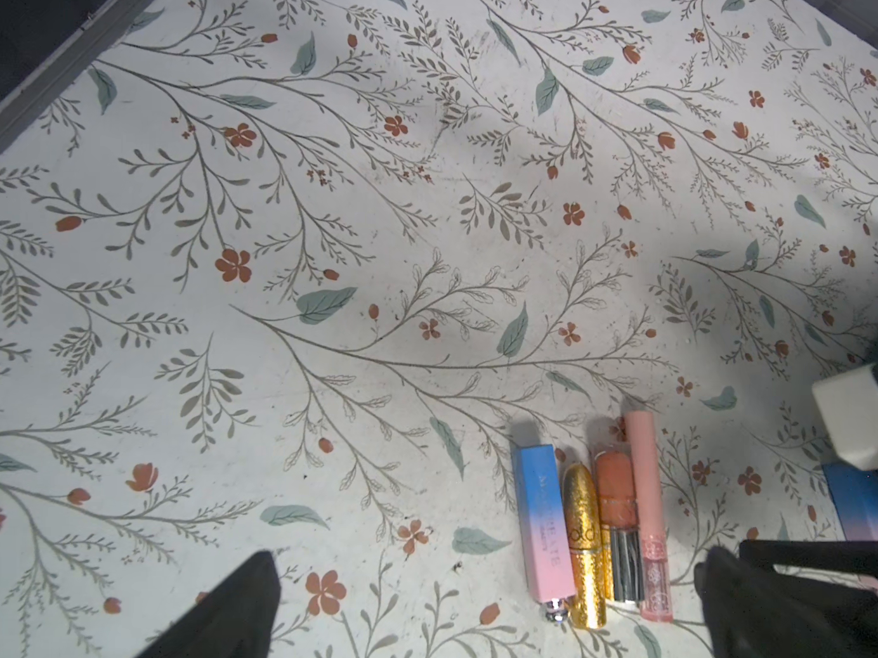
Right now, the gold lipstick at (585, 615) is 157 millimeters from the gripper tips.
